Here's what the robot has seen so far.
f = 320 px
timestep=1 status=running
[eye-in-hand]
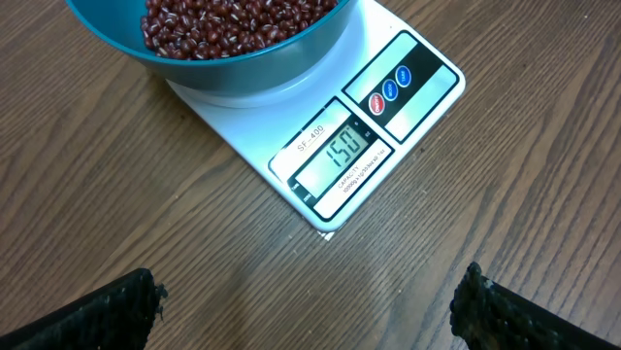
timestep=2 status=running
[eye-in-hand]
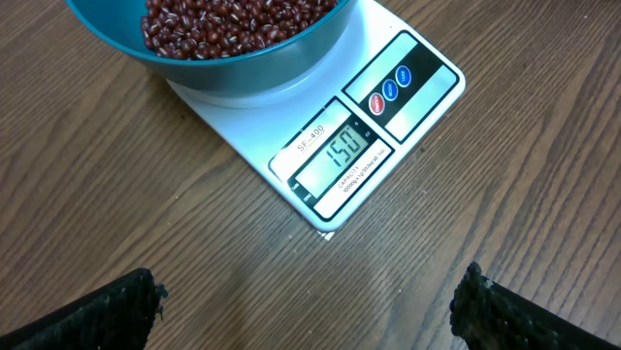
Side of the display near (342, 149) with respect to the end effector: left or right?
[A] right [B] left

[A] right

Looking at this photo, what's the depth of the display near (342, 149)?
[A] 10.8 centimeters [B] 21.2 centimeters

[B] 21.2 centimeters

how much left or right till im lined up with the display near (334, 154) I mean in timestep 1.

Right 1.6 centimeters.

